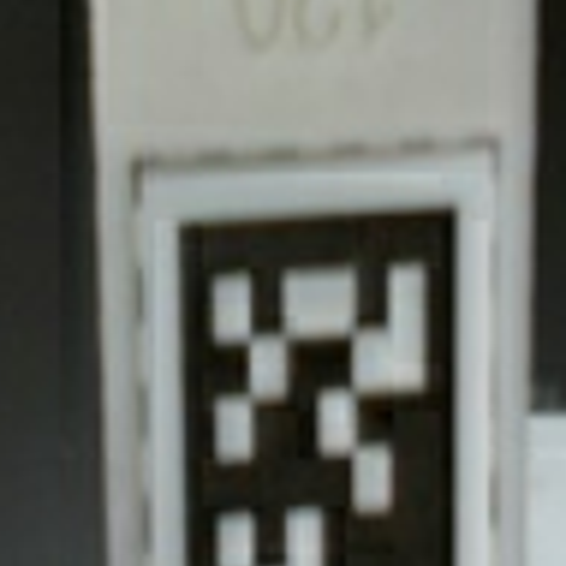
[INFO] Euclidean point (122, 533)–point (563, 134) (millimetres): 63
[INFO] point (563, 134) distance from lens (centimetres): 12
